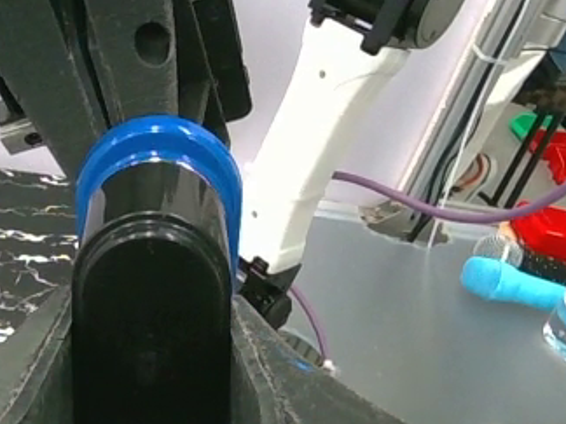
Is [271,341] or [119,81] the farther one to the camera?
[119,81]

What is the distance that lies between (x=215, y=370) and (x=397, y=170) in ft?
2.643

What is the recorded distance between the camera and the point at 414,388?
0.706 metres

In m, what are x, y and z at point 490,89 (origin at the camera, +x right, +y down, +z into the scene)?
(0.226, -0.135, 0.811)

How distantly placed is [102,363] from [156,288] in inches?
0.69

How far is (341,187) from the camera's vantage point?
0.916 metres

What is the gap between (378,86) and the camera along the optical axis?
0.498 meters

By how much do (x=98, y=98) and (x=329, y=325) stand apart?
2.002ft

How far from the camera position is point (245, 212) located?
0.545 meters

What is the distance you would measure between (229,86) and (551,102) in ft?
5.533

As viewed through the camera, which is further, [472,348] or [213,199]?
[472,348]

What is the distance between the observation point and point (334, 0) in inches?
18.96

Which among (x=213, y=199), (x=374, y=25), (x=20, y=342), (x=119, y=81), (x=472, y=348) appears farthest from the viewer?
(x=472, y=348)

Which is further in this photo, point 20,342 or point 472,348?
point 472,348

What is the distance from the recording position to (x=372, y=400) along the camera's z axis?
2.222 ft

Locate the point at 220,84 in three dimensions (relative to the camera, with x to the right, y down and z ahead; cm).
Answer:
(-1.8, -3.7, 19.9)

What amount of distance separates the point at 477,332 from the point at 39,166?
1.786ft

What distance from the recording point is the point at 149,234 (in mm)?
111

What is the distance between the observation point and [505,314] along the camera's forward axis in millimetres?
837

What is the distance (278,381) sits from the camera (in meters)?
0.093

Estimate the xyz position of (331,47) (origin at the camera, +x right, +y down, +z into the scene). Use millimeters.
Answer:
(32, -113, 488)

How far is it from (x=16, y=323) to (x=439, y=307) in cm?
46.9

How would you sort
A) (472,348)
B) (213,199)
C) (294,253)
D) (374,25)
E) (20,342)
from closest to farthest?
(20,342)
(213,199)
(374,25)
(294,253)
(472,348)
